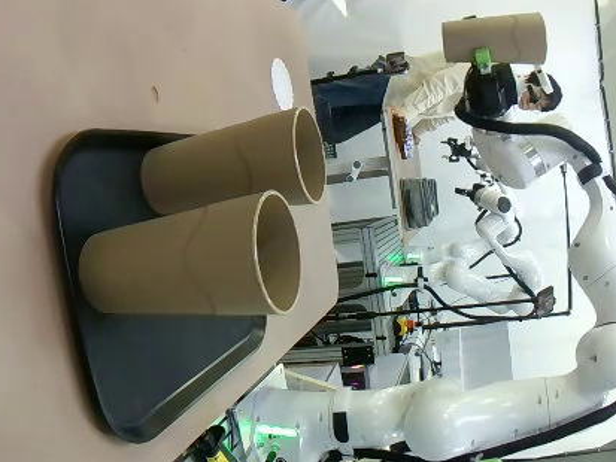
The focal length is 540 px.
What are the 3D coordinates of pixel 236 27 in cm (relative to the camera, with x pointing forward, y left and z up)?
(75.2, 10.6, 29.9)

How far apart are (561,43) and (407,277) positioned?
1.96 metres

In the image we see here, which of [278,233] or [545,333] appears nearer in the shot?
[278,233]

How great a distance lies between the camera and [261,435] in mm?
905

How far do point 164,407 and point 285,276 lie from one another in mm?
193

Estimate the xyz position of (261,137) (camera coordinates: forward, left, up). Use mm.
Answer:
(439, 38, 77)

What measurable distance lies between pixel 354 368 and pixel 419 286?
0.54 m

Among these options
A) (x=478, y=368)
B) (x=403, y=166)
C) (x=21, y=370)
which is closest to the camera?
(x=21, y=370)

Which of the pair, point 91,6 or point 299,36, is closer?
point 91,6

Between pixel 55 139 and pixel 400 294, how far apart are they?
2385mm

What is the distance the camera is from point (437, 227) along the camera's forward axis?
3.15 metres

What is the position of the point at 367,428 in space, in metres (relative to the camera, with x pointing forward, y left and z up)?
(0.863, -0.099, -0.331)

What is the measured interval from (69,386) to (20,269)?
99 millimetres

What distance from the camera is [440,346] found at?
3.01 metres

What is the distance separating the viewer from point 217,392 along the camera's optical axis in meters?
0.58

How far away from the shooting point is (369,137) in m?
2.56

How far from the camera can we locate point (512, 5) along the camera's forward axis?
126.47 inches

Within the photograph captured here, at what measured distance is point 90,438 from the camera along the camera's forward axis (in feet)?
1.26

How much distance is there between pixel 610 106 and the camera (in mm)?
3554

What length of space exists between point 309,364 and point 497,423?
5.038 ft

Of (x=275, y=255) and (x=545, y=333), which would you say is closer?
(x=275, y=255)

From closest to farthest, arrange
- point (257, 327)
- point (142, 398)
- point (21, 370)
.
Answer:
point (21, 370) < point (142, 398) < point (257, 327)

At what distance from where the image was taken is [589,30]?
10.295ft
